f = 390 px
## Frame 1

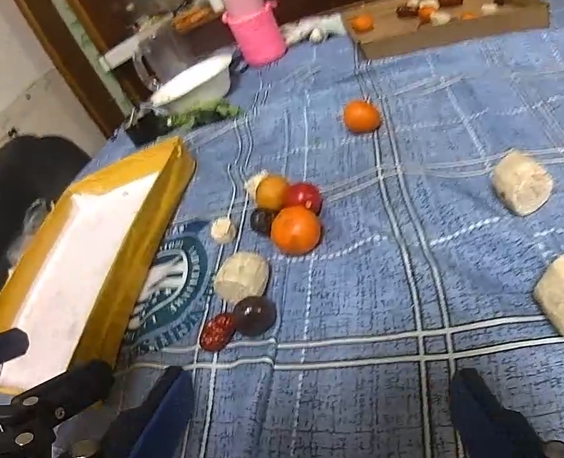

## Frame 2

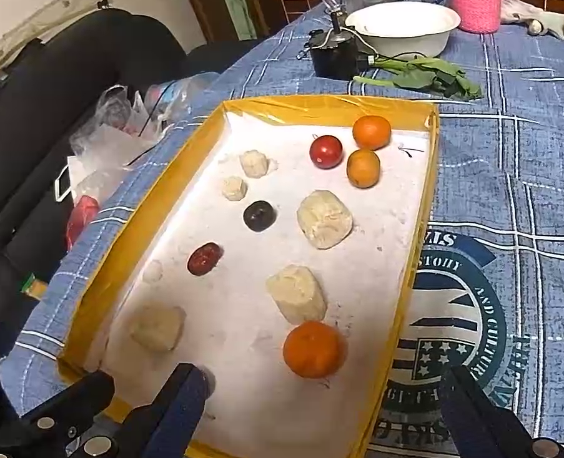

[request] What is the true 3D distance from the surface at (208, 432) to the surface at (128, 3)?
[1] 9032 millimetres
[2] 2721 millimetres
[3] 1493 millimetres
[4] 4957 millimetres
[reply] [3]
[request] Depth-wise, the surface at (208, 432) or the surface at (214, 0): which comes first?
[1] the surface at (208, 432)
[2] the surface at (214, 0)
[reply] [1]
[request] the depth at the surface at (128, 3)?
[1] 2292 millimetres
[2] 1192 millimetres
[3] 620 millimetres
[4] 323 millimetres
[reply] [2]
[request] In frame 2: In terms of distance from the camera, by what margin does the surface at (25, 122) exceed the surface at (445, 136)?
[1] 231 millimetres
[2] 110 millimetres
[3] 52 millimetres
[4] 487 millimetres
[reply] [4]
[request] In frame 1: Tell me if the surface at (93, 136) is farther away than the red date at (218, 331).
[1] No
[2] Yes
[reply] [2]
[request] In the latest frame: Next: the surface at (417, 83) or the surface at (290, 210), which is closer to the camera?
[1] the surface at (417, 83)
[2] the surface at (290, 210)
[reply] [2]
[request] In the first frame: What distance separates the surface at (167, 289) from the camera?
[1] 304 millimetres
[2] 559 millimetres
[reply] [1]
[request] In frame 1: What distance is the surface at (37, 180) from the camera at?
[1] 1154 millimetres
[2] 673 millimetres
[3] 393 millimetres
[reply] [1]
